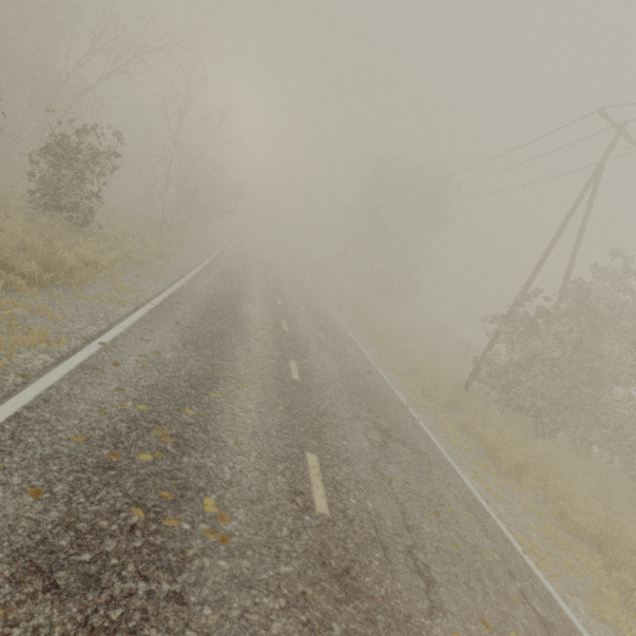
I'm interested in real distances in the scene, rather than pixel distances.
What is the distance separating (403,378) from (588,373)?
6280 millimetres

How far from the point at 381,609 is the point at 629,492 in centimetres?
1315

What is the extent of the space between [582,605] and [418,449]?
3.90 meters

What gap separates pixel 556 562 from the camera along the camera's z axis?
23.6ft

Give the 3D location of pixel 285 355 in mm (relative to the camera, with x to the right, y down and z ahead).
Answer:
(-799, 1033, 11757)

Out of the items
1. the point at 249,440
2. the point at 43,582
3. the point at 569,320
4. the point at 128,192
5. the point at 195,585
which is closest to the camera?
the point at 43,582

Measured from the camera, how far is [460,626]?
4.25 m

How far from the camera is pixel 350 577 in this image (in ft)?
14.1

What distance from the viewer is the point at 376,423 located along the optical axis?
9601mm

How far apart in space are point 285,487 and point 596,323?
15.8 metres

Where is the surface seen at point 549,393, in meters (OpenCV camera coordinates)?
(8.30, 2.74, 15.73)

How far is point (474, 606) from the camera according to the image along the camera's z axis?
469cm

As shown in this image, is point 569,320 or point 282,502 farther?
point 569,320

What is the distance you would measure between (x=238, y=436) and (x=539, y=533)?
6.12 meters

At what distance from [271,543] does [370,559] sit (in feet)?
3.85

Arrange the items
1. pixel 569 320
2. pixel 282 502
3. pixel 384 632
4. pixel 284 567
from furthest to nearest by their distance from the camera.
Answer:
pixel 569 320
pixel 282 502
pixel 284 567
pixel 384 632

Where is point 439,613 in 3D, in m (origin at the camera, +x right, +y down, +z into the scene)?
(1.24, 3.03, 4.31)

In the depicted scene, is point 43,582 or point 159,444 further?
point 159,444

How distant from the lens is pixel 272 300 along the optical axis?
65.8 ft

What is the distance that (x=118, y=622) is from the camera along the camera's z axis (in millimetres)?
2998

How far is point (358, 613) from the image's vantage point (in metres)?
3.87

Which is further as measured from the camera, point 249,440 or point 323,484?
point 249,440

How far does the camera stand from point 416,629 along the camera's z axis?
396 cm
